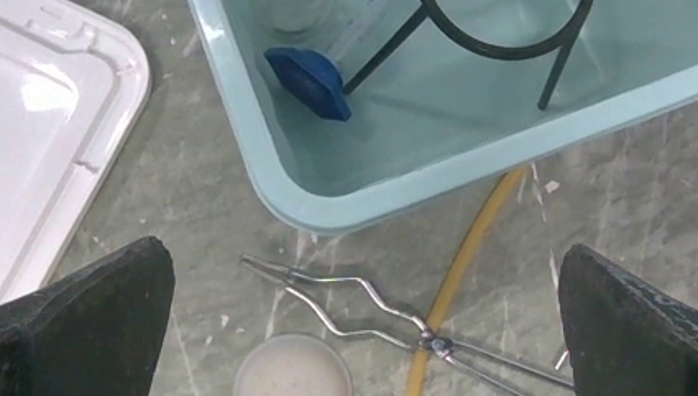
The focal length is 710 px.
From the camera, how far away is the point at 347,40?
1.334 ft

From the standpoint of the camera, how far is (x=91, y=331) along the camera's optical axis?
0.112 meters

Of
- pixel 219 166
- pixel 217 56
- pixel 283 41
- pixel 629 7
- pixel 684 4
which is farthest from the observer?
pixel 219 166

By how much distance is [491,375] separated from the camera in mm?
406

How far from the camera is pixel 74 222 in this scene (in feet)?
1.299

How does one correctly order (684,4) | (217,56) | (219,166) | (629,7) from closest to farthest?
1. (217,56)
2. (684,4)
3. (629,7)
4. (219,166)

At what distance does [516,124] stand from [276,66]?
0.146 metres

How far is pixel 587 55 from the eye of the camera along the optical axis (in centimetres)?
41.3

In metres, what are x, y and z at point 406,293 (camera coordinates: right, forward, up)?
(0.034, 0.408, -0.054)

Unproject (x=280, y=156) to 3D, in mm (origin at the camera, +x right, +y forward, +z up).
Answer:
(-25, 269, 16)

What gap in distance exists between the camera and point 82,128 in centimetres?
40.2

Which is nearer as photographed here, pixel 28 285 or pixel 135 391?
pixel 135 391

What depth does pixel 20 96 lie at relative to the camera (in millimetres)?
403

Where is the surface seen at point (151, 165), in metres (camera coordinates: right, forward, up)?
(-0.111, 0.407, 0.019)

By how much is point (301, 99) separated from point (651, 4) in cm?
19.1

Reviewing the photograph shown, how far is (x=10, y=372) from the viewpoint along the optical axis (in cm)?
9.0

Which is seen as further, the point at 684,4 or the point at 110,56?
the point at 110,56

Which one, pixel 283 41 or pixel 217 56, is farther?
pixel 283 41

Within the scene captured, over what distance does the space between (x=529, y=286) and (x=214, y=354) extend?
0.602 feet

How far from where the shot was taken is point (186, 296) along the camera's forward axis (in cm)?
40.1

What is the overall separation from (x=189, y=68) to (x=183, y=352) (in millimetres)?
161

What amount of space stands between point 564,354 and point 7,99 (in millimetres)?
344

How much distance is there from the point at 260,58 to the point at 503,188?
6.24 inches
